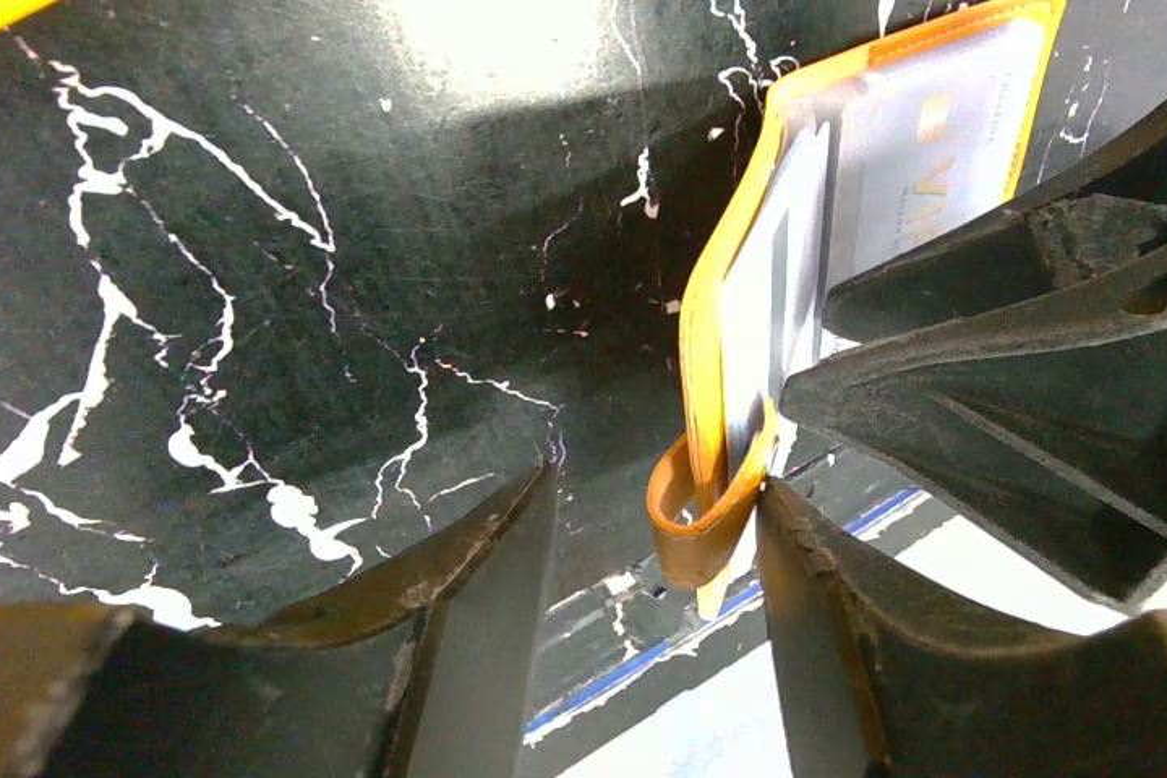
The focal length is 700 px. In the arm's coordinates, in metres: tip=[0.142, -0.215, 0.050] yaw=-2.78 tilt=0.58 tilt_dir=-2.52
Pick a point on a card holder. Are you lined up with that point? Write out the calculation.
Card holder: at (709, 308)
Where the gripper would land: (650, 479)
Offset right in the image ≈ 0.006 m
Offset up in the image ≈ 0.047 m
Image right, in the arm's axes = (cos(yaw), sin(yaw)) = (cos(-2.78), sin(-2.78)) = (-0.935, -0.354)
Image up, in the arm's axes = (-sin(yaw), cos(yaw)) = (0.354, -0.935)
Move = offset right · image right + offset up · image up = 0.006 · (-0.935, -0.354) + 0.047 · (0.354, -0.935) = (0.011, -0.046) m
Goal = tip + move = (0.142, -0.215) + (0.011, -0.046) = (0.153, -0.261) m
Length of the move = √(0.011² + (-0.046)²) = 0.047 m
Lined up (within 0.02 m)? 0.047 ≥ 0.02, so no
